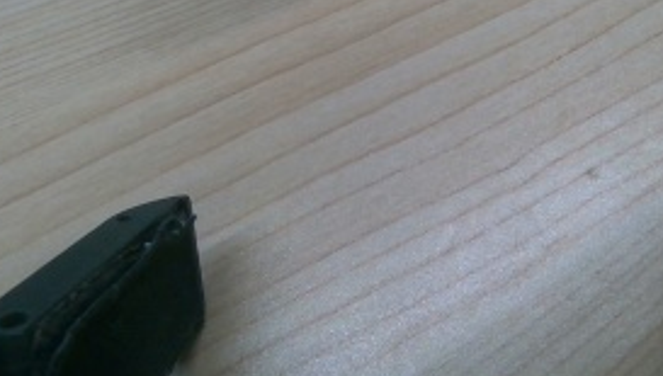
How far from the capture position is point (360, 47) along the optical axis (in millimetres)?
128

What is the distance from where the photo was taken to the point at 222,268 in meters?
0.108

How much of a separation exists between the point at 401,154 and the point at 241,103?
0.039m

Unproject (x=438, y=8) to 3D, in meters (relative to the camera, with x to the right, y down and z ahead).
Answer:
(0.027, -0.046, 0.131)

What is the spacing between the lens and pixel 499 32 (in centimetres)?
12.6

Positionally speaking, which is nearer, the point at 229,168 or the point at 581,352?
the point at 581,352

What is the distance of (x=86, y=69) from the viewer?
13.3cm

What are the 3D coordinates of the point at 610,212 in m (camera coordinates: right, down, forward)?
(0.059, 0.005, 0.105)

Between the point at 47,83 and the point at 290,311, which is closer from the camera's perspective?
the point at 290,311

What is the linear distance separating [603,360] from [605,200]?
3.3 centimetres

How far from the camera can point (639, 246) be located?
3.98 inches

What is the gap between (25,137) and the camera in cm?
12.6

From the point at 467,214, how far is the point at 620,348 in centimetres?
3.9

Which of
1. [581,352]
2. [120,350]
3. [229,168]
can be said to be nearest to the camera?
[120,350]

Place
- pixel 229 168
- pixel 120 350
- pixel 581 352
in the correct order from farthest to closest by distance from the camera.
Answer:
pixel 229 168
pixel 581 352
pixel 120 350

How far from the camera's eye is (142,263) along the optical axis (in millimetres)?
75

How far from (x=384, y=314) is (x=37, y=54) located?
10.4 centimetres

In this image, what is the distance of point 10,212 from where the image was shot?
0.118 metres

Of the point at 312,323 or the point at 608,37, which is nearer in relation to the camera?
the point at 312,323

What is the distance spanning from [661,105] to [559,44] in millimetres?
28

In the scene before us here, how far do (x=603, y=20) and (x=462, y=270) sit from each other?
76 millimetres

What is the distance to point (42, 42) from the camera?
0.451 feet

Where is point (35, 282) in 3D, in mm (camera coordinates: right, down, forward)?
(-35, 11, 68)
